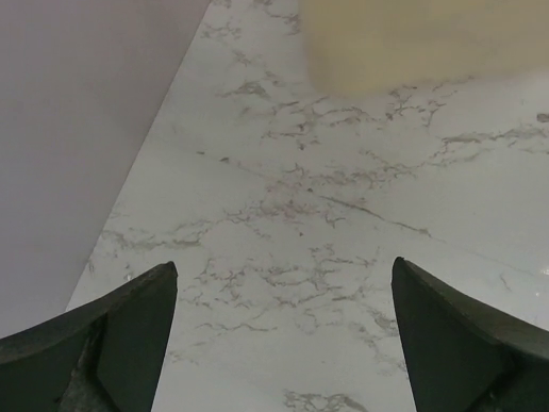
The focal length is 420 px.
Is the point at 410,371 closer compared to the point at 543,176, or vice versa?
the point at 410,371

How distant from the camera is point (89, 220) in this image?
378mm

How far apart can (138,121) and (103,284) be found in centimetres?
15.2

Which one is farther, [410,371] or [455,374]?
[410,371]

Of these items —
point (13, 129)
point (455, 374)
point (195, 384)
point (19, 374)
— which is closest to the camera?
point (19, 374)

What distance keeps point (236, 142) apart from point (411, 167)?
15.1 cm

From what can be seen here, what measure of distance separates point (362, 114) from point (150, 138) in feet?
0.65

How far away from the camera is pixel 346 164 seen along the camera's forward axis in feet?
1.10

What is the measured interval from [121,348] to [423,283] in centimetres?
8.2

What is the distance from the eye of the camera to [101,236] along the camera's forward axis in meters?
0.39

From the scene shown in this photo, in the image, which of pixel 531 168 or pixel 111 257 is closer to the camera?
pixel 531 168

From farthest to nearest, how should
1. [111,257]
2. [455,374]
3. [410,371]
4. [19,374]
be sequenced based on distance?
[111,257]
[410,371]
[455,374]
[19,374]

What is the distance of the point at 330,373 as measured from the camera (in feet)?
0.99

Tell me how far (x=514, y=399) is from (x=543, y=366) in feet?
0.04

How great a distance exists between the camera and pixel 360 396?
29.2 cm

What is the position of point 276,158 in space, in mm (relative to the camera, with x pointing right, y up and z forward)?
(2, 41, 357)

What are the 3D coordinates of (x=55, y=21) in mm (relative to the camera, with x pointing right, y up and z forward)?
(-149, 125, 290)

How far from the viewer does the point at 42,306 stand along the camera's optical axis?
1.185 feet

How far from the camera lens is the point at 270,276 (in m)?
0.33

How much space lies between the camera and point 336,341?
30.6 cm

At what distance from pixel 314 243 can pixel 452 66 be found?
0.585 ft

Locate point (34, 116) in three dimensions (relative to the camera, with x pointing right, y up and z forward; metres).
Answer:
(-0.170, 0.063, 0.299)

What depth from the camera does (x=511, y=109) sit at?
1.007 feet
